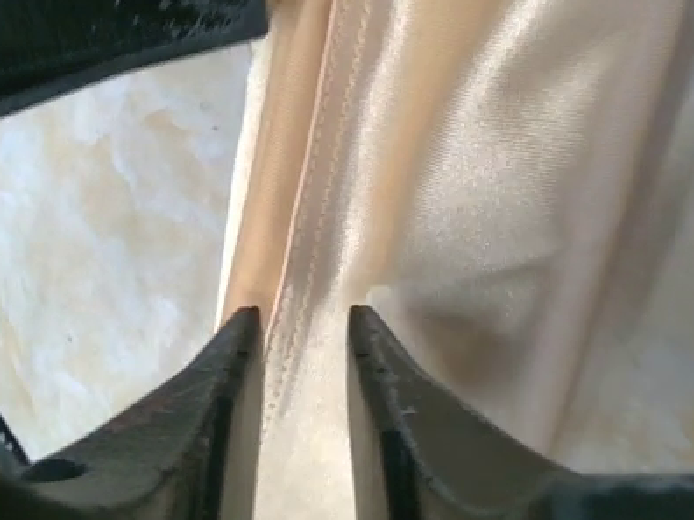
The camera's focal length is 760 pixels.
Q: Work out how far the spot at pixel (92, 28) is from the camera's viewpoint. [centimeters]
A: About 12.9 cm.
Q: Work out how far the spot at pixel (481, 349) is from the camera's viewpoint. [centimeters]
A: About 15.1 cm.
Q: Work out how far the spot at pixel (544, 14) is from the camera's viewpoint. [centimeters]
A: About 12.5 cm.
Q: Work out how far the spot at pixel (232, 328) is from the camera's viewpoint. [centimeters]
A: About 13.5 cm.
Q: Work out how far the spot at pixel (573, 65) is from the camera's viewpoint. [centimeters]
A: About 12.5 cm.
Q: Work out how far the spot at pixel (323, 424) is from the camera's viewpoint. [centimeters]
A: About 18.4 cm.
